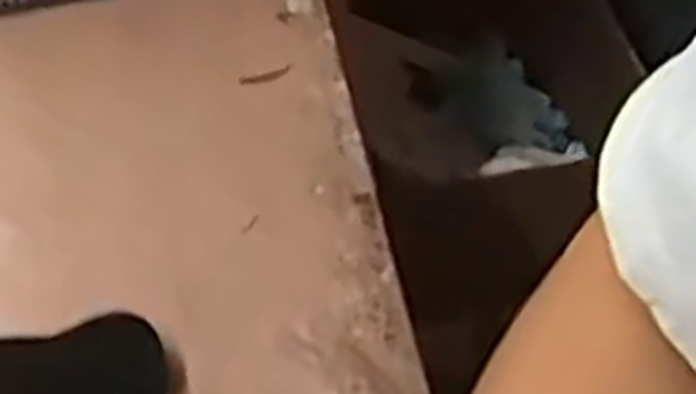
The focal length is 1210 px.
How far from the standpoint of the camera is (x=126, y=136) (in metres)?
0.821

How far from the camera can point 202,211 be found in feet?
2.587

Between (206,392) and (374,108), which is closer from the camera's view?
(206,392)

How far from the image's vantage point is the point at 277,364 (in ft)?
2.397

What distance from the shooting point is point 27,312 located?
0.725m

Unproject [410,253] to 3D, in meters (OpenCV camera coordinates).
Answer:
(0.064, 0.059, 1.274)

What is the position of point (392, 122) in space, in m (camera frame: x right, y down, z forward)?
(0.050, -0.086, 1.411)

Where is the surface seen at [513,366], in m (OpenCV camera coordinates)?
(0.060, 0.062, 0.450)

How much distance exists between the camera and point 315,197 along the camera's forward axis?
800 millimetres

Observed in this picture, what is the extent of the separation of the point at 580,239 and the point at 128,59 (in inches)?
19.20

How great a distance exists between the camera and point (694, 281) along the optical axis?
36.6 cm

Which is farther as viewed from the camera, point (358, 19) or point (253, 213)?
point (358, 19)

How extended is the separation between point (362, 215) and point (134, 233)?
0.148 m

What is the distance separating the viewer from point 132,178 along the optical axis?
800mm

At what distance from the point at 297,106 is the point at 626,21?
537mm

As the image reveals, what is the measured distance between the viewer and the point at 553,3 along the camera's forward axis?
142.0 centimetres

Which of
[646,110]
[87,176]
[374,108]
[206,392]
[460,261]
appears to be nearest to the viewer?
[646,110]

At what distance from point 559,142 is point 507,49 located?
5.61 inches

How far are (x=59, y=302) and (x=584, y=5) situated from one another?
2.826 feet

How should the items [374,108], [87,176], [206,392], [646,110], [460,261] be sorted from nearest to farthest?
[646,110]
[206,392]
[87,176]
[460,261]
[374,108]

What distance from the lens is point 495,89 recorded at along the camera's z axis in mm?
1467

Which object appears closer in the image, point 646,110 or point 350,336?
point 646,110

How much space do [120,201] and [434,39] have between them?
748mm
